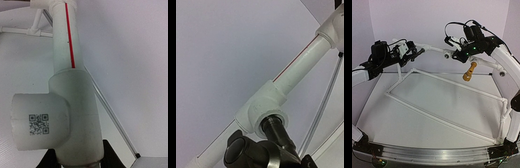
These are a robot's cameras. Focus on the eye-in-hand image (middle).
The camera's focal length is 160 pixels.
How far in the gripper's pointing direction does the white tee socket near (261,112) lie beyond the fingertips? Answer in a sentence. The gripper's remaining advance to be level with the white tee socket near (261,112) is 7.0 centimeters.
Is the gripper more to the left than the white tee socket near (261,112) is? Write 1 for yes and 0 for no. 0
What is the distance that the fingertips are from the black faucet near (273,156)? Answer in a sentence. From the end effector fingertips to the black faucet near (273,156) it is 1.8 centimeters.
